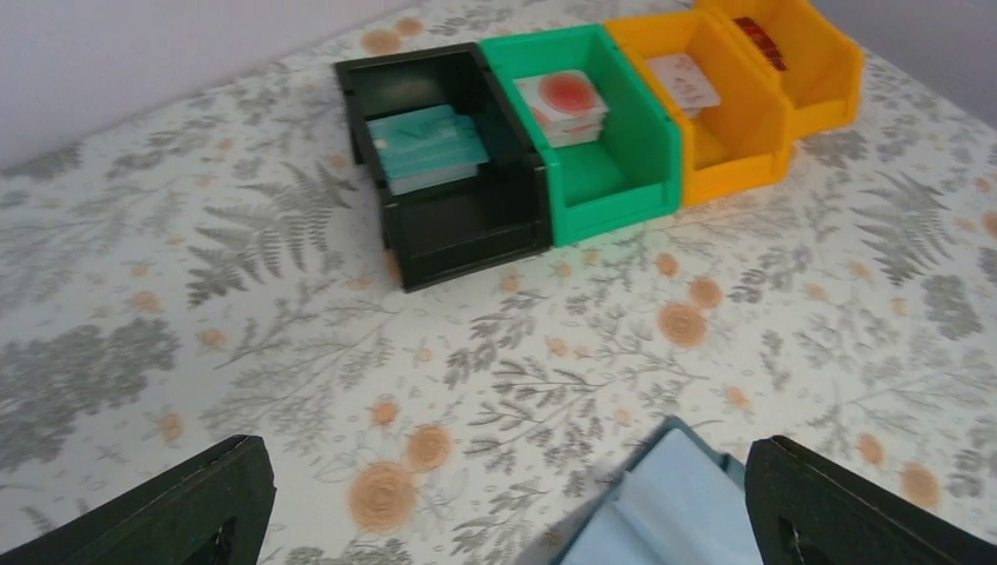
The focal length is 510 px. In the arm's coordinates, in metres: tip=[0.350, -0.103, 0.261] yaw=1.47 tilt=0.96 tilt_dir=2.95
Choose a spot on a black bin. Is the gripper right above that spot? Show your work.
Black bin: pixel (434, 220)
Going straight down, the gripper lands at: (456, 540)
Gap right in the image ≈ -0.029 m
Gap up in the image ≈ 0.238 m
Image right, in the arm's axes = (cos(yaw), sin(yaw)) = (cos(1.47), sin(1.47)) = (0.101, 0.995)
Image up, in the arm's axes = (-sin(yaw), cos(yaw)) = (-0.995, 0.101)
Move = gap right × image right + gap up × image up = -0.029 × (0.101, 0.995) + 0.238 × (-0.995, 0.101) = (-0.240, -0.005) m
Target = tip + move = (0.350, -0.103) + (-0.240, -0.005) = (0.110, -0.108) m
Distance to move = √((-0.240)² + (-0.005)²) = 0.240 m
Lined up (within 0.02 m)? 0.240 ≥ 0.02, so no
